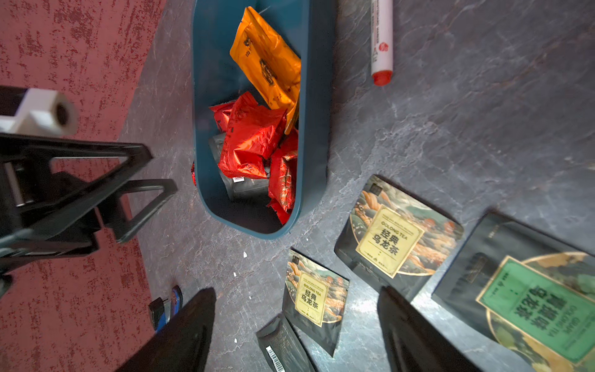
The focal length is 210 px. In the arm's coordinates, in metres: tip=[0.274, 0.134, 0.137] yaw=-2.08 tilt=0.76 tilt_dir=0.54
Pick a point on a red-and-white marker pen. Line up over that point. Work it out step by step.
Red-and-white marker pen: pixel (385, 37)
Spot straight below the gripper: (380, 229)
Error right in the image: about 0.000 m
Error up in the image: about 0.147 m
Image right, in the arm's axes = (cos(yaw), sin(yaw)) = (cos(-2.08), sin(-2.08)) = (-0.487, -0.873)
Image up, in the arm's axes = (-sin(yaw), cos(yaw)) = (0.873, -0.487)
Move = error right * image right + error up * image up = 0.000 * (-0.487, -0.873) + 0.147 * (0.873, -0.487) = (0.128, -0.072) m
Target = tip + move = (0.274, 0.134) + (0.128, -0.072) = (0.402, 0.062) m
Length of the move = sqrt(0.128^2 + (-0.072)^2) = 0.147 m
Already lined up (within 0.02 m)? 0.147 >= 0.02, so no
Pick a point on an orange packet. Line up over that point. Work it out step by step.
Orange packet: pixel (261, 53)
Spot straight below the gripper: (380, 229)
Error right in the image: about -0.124 m
Error up in the image: about 0.163 m
Image right, in the arm's axes = (cos(yaw), sin(yaw)) = (cos(-2.08), sin(-2.08)) = (-0.487, -0.873)
Image up, in the arm's axes = (-sin(yaw), cos(yaw)) = (0.873, -0.487)
Move = error right * image right + error up * image up = -0.124 * (-0.487, -0.873) + 0.163 * (0.873, -0.487) = (0.203, 0.029) m
Target = tip + move = (0.274, 0.134) + (0.203, 0.029) = (0.477, 0.163) m
Length of the move = sqrt(0.203^2 + 0.029^2) = 0.205 m
Already lined up (within 0.02 m)? 0.205 >= 0.02, so no
